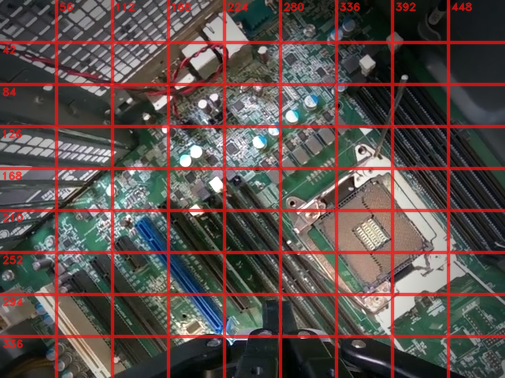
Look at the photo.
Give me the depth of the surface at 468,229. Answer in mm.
193mm
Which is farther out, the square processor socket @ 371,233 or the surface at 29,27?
The square processor socket @ 371,233
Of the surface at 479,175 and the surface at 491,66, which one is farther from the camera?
The surface at 479,175
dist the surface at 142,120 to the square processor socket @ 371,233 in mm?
171mm
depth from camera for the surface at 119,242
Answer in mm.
206mm
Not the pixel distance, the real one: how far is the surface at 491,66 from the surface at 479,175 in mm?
68mm
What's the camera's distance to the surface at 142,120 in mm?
212mm
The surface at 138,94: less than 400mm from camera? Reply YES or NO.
YES
